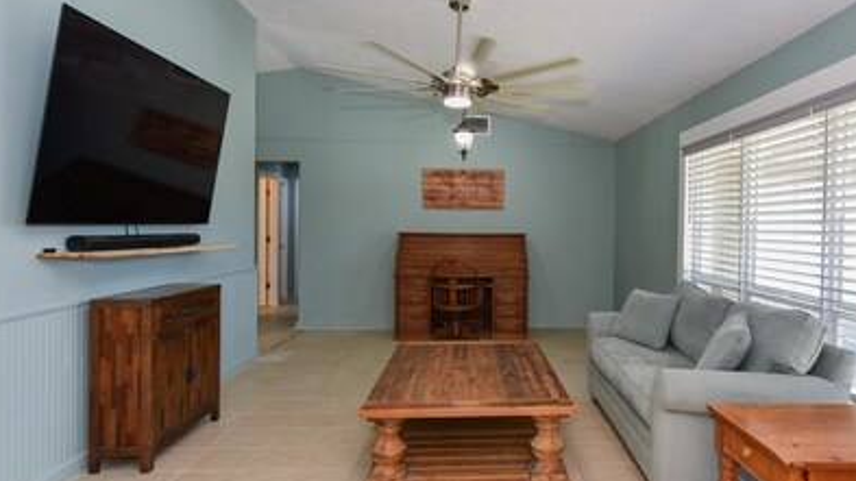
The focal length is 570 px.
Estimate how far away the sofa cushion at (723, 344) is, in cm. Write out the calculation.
Edge pixels: (745, 310), (711, 370)
Physical size ≈ 33.3 cm
Size in the image = sqrt((745 - 711)^2 + (370 - 310)^2) = 69 px
Depth = focal length * physical size / size in the image = 570 * 33.3 / 69 = 275.1 cm
